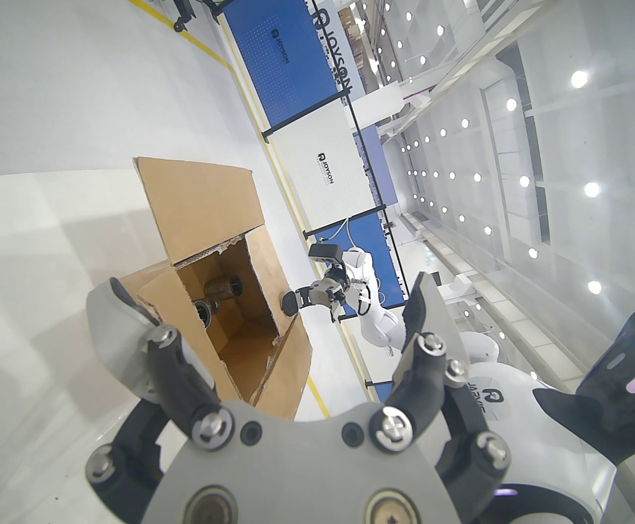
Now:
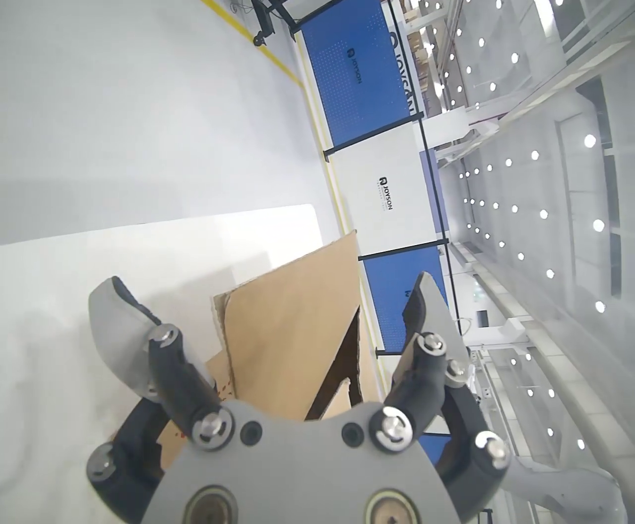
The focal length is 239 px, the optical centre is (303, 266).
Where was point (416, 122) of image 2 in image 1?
[344, 97]
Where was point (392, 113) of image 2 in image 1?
[322, 91]
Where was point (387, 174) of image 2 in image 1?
[324, 150]
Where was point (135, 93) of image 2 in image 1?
[61, 88]
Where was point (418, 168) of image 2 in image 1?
[352, 141]
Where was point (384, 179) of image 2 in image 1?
[322, 155]
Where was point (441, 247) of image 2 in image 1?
[381, 213]
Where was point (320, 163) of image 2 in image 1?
[260, 145]
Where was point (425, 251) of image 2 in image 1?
[370, 219]
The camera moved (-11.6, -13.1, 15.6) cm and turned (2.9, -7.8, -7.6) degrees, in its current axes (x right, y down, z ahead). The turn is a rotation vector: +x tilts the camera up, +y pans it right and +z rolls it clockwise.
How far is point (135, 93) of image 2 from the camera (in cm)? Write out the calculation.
Match in image 1: (61, 88)
Lens distortion: too large to triangulate
Depth by eye ≈ 91.0 cm
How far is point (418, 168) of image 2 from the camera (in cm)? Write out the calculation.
Match in image 1: (352, 141)
Lens distortion: small
Without the rotation = (352, 141) rotated by (-2.9, 7.8, 7.6) degrees = (401, 161)
Parallax in x = 401 - 418 = -17 px
Pixels from centre = 401 - 303 = 98 px
Depth = (focal length * move right - pixels from centre * move ahead) / parallax = (239 * (-11.6) - 98 * 15.6) / (-17) = (-2772.4 - 1528.8) / (-17) = -4301.2 / (-17) = 253.0 cm
